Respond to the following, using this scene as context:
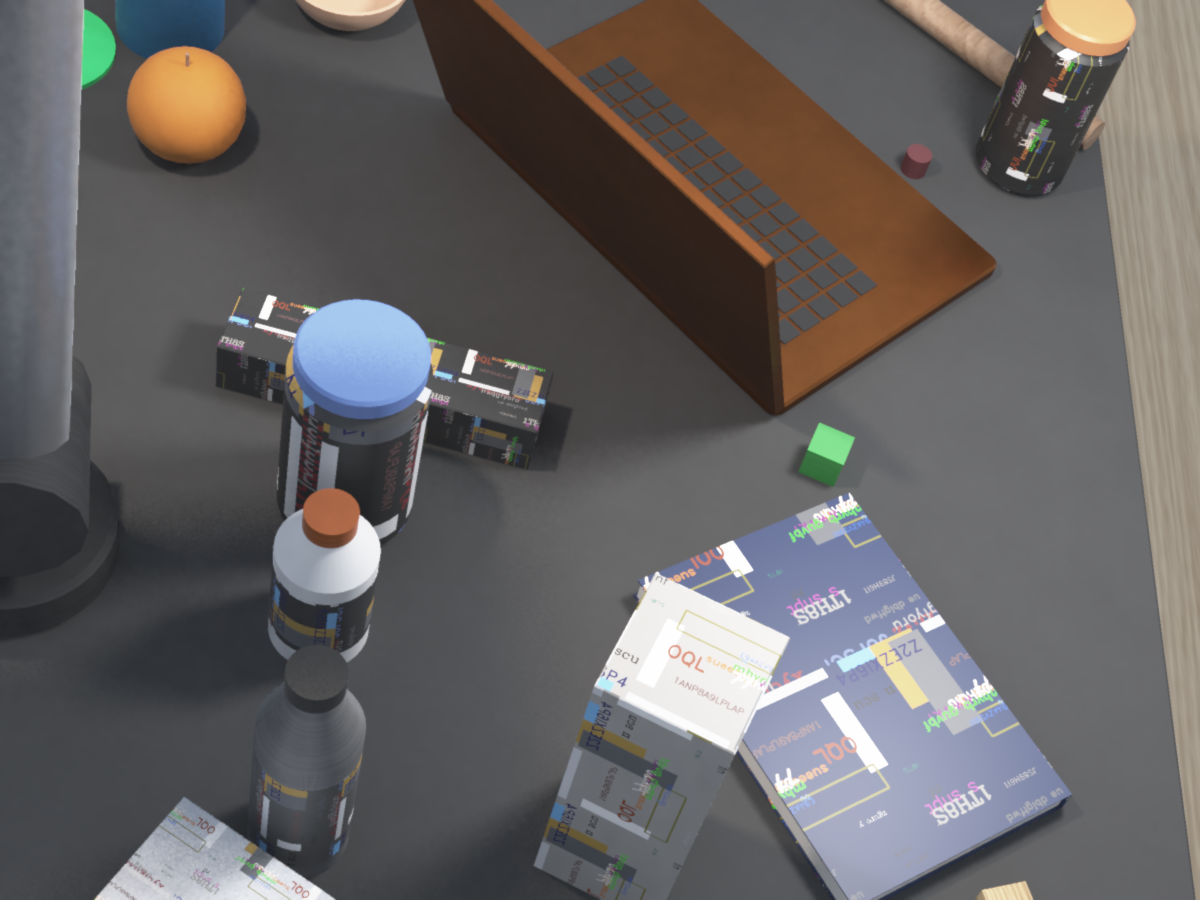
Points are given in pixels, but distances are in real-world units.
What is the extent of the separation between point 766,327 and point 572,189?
0.658ft

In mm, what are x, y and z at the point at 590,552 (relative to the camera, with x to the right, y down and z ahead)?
(-6, 62, 1236)

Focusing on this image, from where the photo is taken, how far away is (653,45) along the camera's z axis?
1497 mm

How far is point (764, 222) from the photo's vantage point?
140.8 cm

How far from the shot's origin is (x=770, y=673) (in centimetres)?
97.1

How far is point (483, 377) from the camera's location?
1.251 m

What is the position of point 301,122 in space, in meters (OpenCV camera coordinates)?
(-0.206, -0.226, 1.407)

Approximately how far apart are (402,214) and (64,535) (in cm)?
38.8

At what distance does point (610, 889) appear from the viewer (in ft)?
3.574

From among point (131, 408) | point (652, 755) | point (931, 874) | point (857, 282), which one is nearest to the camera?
point (652, 755)

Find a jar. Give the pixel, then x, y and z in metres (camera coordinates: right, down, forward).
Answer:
(355,411), at (-0.132, -0.021, 1.095)

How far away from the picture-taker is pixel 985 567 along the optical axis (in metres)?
1.281

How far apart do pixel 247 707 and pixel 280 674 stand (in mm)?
28

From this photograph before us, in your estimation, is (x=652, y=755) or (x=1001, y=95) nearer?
(x=652, y=755)

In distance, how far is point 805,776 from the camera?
45.30 inches

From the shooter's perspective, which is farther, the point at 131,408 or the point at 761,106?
the point at 761,106

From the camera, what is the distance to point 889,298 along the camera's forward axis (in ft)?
4.550

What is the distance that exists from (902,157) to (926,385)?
21.3 cm
